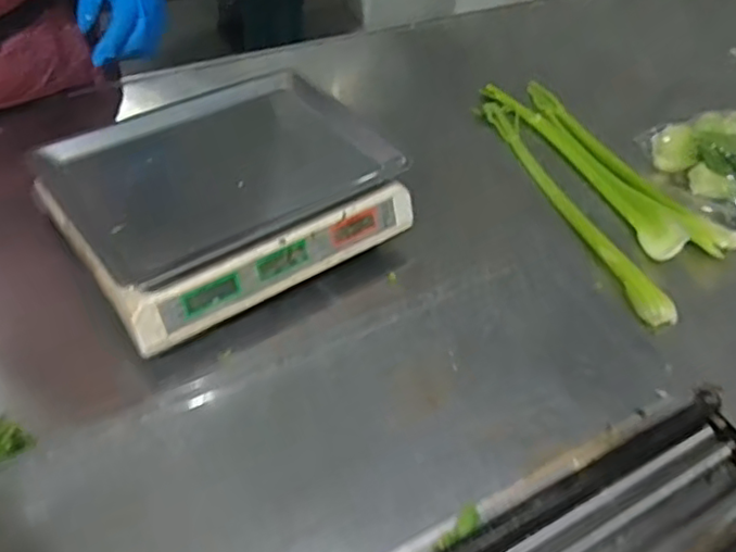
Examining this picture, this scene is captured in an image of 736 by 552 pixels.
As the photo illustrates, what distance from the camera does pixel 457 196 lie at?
86.3 cm

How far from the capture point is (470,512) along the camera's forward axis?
40.3 cm

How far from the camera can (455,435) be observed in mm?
442

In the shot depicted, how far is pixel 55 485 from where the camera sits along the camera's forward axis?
1.295 feet

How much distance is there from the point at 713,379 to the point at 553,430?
1.112ft

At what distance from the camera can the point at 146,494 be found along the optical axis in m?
0.393

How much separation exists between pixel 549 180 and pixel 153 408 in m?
0.645

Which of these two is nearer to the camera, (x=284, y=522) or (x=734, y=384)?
(x=284, y=522)

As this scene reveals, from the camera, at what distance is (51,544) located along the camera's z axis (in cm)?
37.3

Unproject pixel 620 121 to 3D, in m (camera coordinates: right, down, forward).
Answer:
(0.505, -0.309, 1.352)

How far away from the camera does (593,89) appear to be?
135.8 cm

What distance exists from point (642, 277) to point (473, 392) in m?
0.399

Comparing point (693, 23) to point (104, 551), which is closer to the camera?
point (104, 551)

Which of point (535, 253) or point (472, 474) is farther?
point (535, 253)

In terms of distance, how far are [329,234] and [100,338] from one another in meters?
0.254

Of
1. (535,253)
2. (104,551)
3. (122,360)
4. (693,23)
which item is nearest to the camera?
(104,551)

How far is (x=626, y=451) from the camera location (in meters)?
0.441

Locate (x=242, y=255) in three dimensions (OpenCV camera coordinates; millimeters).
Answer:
(-121, -19, 654)

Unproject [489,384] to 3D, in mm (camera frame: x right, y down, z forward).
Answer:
(85, 76, 474)

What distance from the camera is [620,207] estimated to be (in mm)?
873

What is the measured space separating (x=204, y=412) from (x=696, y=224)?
648mm

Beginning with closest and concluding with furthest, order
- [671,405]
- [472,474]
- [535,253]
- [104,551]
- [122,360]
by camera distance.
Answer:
1. [104,551]
2. [472,474]
3. [671,405]
4. [122,360]
5. [535,253]

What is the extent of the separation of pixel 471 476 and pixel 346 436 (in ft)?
0.270
